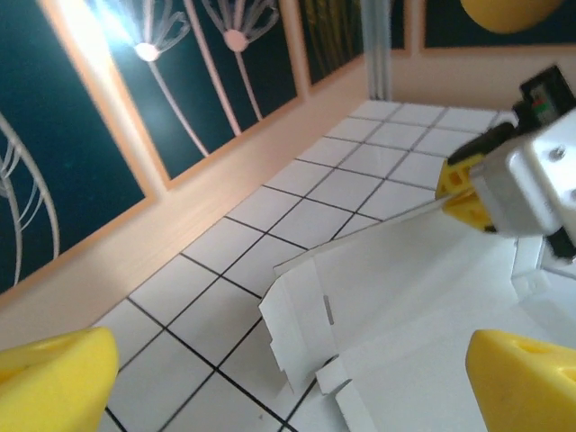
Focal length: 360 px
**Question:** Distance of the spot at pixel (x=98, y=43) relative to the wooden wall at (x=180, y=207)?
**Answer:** About 236 millimeters

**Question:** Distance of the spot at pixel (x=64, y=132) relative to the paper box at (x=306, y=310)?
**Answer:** About 332 millimeters

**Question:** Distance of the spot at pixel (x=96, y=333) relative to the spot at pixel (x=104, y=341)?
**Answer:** About 4 millimeters

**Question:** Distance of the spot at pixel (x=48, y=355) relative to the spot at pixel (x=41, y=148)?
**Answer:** About 391 millimeters

